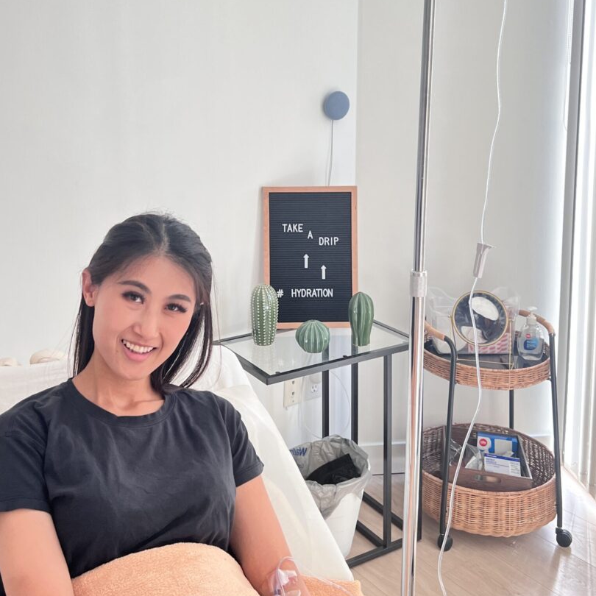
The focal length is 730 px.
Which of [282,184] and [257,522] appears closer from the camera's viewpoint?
[257,522]

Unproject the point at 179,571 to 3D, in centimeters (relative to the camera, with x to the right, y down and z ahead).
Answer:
(-16, 36, 95)

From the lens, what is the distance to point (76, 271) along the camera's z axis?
182 cm

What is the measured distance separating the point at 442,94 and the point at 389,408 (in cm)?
100

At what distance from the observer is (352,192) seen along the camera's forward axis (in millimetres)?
2148

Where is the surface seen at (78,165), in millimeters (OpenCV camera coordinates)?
(-534, -323, 1778)

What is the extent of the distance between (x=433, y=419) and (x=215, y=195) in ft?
3.62

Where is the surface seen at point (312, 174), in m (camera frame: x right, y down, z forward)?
(0.04, -0.37, 2.19)

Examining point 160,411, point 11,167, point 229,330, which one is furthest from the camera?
point 229,330

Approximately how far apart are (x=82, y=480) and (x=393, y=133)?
1.60m

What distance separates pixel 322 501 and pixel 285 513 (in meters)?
0.62

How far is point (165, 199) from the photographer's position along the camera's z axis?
194 cm

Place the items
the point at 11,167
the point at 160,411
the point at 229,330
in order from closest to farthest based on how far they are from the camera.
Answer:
the point at 160,411 < the point at 11,167 < the point at 229,330

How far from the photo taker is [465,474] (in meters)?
2.12

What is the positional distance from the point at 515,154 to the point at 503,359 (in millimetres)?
696

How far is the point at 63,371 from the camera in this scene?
131cm

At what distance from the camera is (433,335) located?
85.0 inches

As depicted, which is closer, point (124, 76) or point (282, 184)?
point (124, 76)

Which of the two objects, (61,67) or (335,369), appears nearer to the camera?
(61,67)

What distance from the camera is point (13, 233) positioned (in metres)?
1.71

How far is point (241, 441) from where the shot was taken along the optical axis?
1163mm

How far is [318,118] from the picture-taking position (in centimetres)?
216

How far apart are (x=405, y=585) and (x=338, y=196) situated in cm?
122
